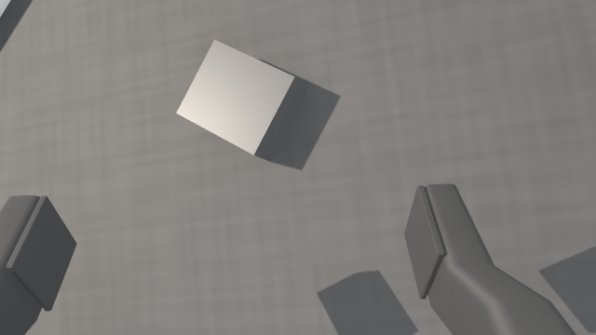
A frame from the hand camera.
Along the tool axis, the block located at (242, 100) sits beyond the tool tip by 8 centimeters.
The lateral offset of the point at (199, 9) from the gripper fingertips is 3 centimeters to the left.
With respect to the fingers, the point at (302, 326) is located on the right.
Along the tool axis, the point at (302, 326) sits beyond the tool tip by 1 centimeter.
